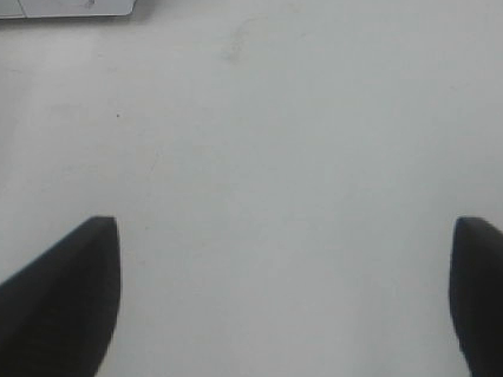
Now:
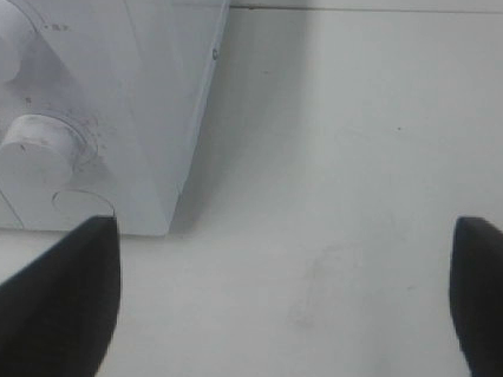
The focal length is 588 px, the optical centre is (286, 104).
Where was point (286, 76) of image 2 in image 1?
out of view
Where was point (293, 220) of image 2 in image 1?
[222, 8]
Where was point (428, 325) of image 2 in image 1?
[314, 54]
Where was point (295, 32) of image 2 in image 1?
out of view
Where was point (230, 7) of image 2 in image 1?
out of view
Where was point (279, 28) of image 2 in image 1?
out of view
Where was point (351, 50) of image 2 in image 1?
out of view
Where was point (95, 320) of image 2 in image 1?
on the gripper
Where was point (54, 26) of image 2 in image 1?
out of view
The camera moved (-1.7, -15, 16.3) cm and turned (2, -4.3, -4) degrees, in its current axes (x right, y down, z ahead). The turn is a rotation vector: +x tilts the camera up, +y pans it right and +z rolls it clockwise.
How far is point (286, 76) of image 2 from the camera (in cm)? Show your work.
In image 1: out of view, so can't triangulate
Depth ≈ 49.1 cm
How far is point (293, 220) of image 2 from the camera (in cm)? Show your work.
In image 1: (222, 8)
Lens distortion: small
With the camera's turn undone = (222, 8) rotated by (-2, 4.3, 4) degrees = (273, 27)
Shift in y = 27 - 220 = -193 px
Pixels from centre = 27 - 104 = -77 px
Depth = (focal length · move down - pixels from centre · move ahead) / shift = (588 · (-15) - (-77) · 16.3) / (-193) = (-8820 - (-1255.1)) / (-193) = -7564.9 / (-193) = 39.2 cm
